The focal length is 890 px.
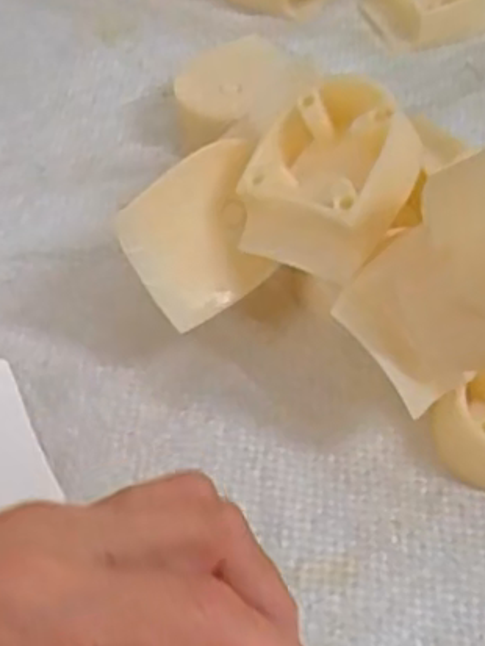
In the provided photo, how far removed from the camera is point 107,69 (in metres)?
0.43

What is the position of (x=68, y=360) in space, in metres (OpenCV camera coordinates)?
(-0.064, 0.014, 0.326)

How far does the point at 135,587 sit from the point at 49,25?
337 millimetres

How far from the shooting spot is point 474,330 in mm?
258

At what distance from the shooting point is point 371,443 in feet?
0.99

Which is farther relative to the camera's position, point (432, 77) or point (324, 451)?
point (432, 77)

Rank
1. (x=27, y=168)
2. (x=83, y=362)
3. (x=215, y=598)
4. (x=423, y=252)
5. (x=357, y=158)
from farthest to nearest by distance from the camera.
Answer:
(x=27, y=168)
(x=83, y=362)
(x=357, y=158)
(x=423, y=252)
(x=215, y=598)

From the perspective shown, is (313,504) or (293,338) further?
(293,338)

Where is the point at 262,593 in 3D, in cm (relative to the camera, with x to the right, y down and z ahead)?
(0.5, 6.3, 20.3)

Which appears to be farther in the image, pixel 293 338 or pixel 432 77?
pixel 432 77

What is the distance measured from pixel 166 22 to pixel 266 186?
0.619 feet

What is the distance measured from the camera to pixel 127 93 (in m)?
0.42

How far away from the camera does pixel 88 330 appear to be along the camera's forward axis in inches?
13.15

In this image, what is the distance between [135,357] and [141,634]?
15.4 centimetres

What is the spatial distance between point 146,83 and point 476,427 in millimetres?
232

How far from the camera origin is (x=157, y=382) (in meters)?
0.32

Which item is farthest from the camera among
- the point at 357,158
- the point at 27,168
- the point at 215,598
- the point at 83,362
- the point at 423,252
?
the point at 27,168

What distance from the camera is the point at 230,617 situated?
0.19 metres

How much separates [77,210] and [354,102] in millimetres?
132

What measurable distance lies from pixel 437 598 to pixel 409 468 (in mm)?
46

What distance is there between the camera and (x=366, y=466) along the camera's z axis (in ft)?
0.98

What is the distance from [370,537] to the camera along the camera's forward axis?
0.28m

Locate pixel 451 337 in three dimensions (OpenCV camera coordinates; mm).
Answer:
(62, 5, 264)
